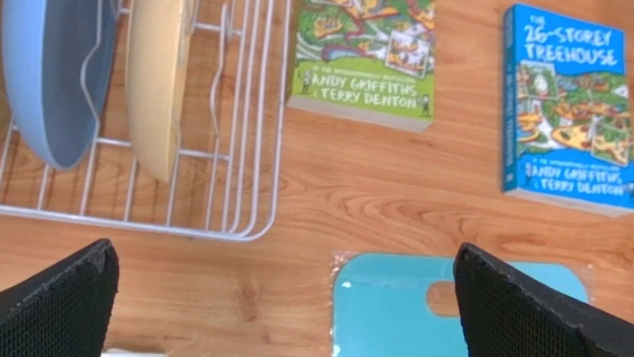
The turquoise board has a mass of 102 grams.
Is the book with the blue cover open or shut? The blue book is shut.
Which one is more distant from the lens: pixel x=197, y=281 or pixel x=488, y=352? pixel x=197, y=281
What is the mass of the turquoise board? 102 grams
When you look at this photo, can you tell me which of the two, pixel x=464, y=227 or the worktop at x=271, y=293, is positioned farther away from the camera that took it? pixel x=464, y=227
Is pixel x=133, y=306 less than 900mm from the camera? yes
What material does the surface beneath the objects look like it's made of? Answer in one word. Wood
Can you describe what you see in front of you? I see a wooden surface with a white wire rack at the upper left holding a blue plate and a cream-coloured one. Two paperback books by Andy Griffiths and Terry Denton lie towards the top and right, one green and one blue. A turquoise board with a cut-out handle is at the bottom, and dark gripper fingers show at both lower edges.
